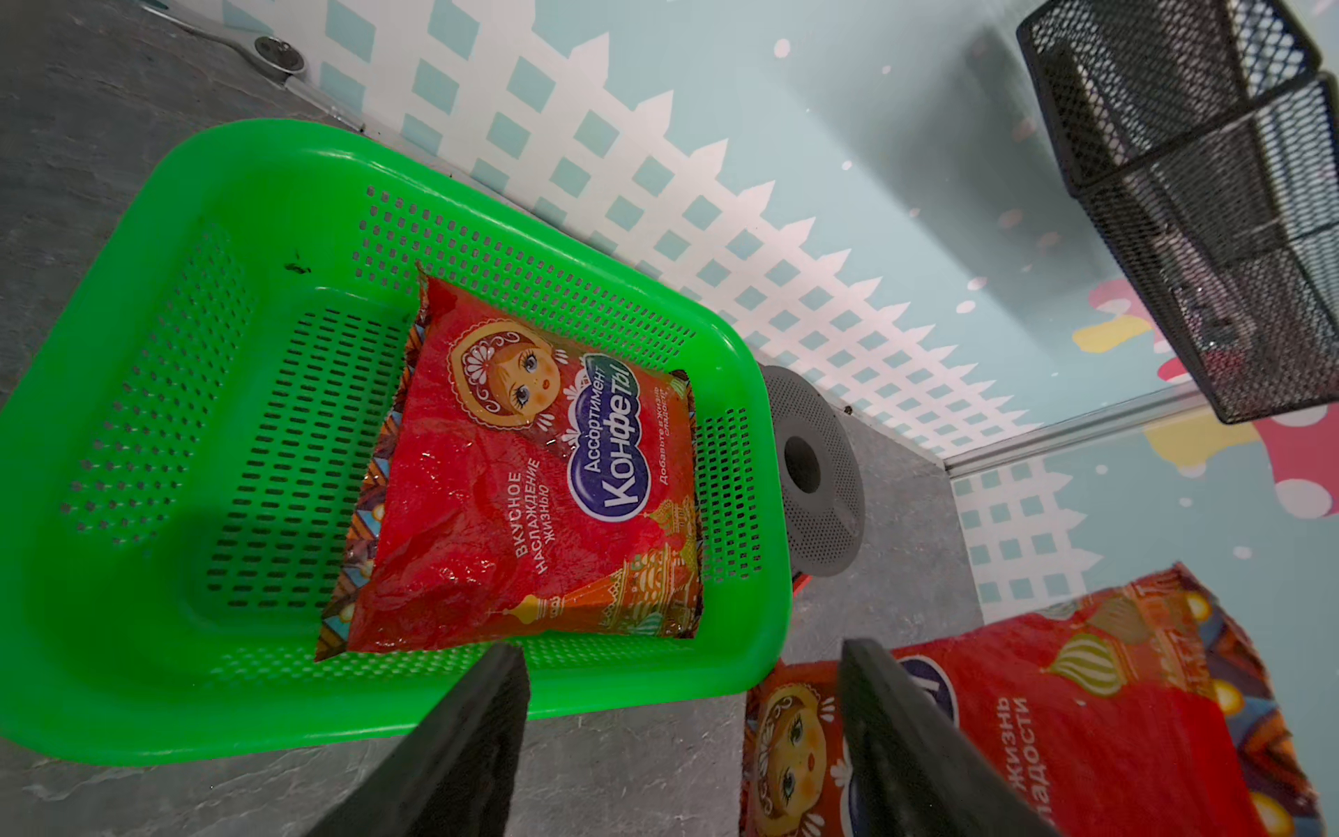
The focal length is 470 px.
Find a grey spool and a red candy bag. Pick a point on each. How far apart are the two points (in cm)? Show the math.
Grey spool: at (816, 457), depth ≈ 47.7 cm
Red candy bag: at (527, 527), depth ≈ 28.8 cm
Difference in the image plane ≈ 23.5 cm
Depth difference = 47.7 - 28.8 = 18.9 cm
Straight-line distance = sqrt(difference in the image plane^2 + depth difference^2) = sqrt(23.5^2 + 18.9^2) = 30.2 cm
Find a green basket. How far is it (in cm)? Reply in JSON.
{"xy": [192, 413], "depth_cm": 22.6}
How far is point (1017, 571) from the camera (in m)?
0.766
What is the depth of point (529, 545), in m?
0.284
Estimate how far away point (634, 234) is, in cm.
49.0
